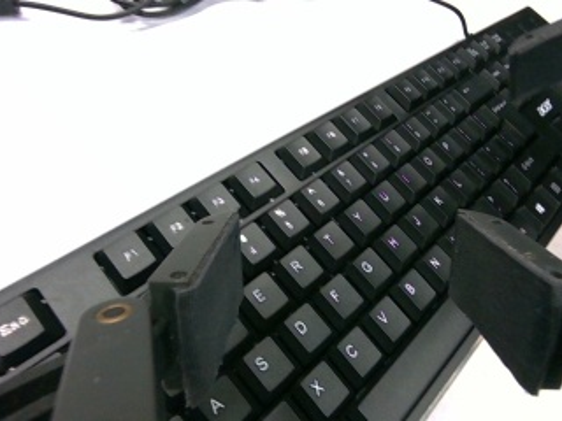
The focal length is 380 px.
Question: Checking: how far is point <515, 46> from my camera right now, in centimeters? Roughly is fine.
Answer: around 14 centimeters

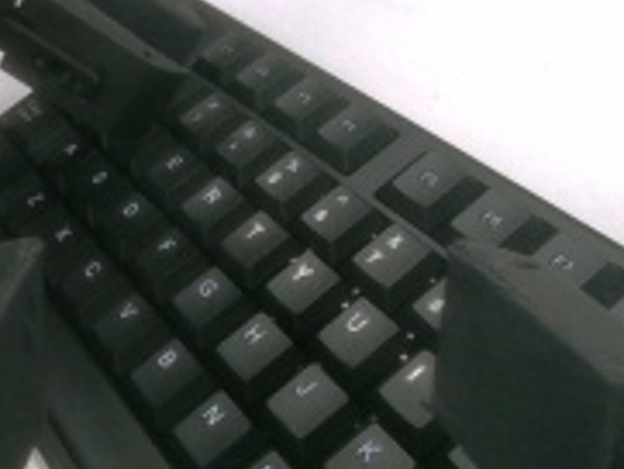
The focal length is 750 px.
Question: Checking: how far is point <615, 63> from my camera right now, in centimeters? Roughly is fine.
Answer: around 24 centimeters

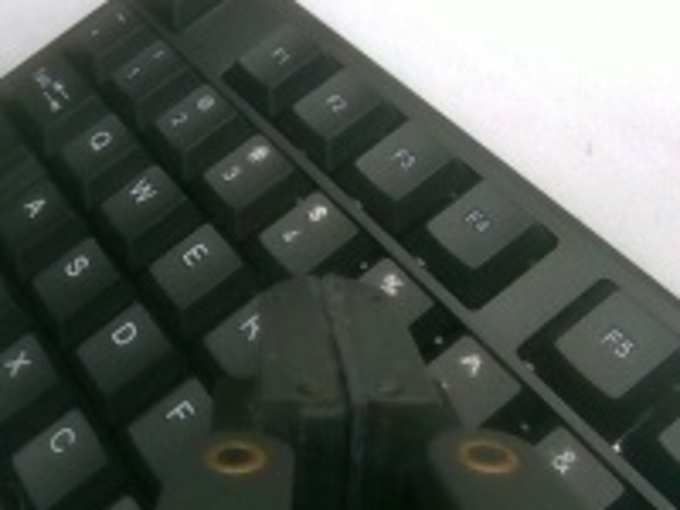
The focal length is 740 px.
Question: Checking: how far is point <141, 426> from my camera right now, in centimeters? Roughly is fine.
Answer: around 12 centimeters

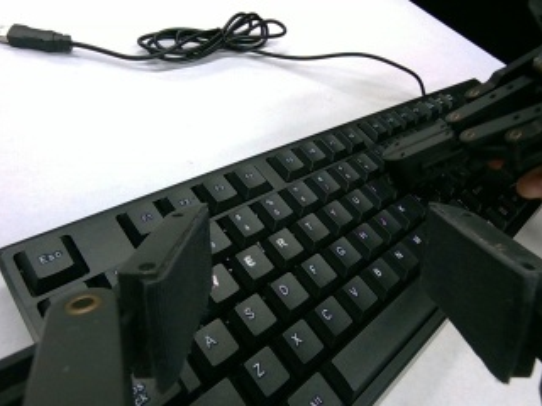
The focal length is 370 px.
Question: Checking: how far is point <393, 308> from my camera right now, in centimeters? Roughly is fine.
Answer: around 17 centimeters

